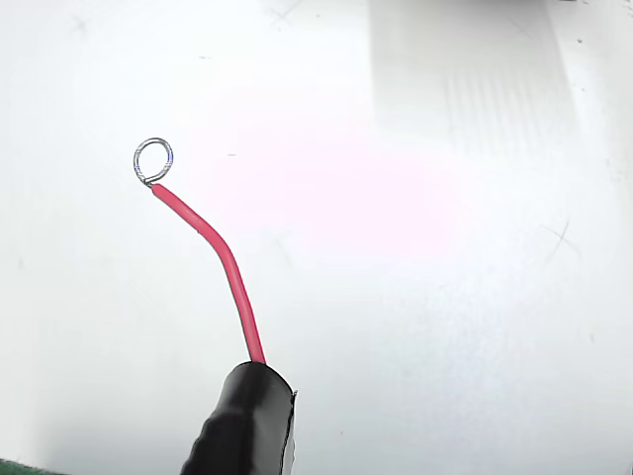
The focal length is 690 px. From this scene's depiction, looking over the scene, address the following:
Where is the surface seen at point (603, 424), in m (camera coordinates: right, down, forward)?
(0.099, 0.068, 0.223)

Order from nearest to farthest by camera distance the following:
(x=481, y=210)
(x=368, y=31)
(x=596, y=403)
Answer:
(x=596, y=403), (x=481, y=210), (x=368, y=31)

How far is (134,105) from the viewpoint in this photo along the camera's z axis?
0.288 m

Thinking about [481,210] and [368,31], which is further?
[368,31]

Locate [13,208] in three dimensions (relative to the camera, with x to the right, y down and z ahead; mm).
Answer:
(-142, -14, 269)

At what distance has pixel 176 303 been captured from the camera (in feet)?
0.818

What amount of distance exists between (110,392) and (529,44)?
237 mm

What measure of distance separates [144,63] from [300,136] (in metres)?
0.087

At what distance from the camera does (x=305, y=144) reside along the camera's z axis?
0.275 metres

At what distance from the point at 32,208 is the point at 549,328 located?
0.714 feet

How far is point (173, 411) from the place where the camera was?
232mm

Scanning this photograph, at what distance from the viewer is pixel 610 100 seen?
0.925ft

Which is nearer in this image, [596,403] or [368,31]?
[596,403]

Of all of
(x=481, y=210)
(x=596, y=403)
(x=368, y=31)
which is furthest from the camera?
(x=368, y=31)

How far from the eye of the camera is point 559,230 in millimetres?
256

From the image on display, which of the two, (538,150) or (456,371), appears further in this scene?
(538,150)

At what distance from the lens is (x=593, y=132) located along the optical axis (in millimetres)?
275

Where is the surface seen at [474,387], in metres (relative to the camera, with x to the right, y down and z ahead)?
(0.049, 0.052, 0.232)

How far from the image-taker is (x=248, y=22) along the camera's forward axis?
30.6 centimetres

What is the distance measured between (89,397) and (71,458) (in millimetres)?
26

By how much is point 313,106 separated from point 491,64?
3.26 inches

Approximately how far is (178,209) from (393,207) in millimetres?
84

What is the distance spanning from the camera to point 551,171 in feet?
0.877
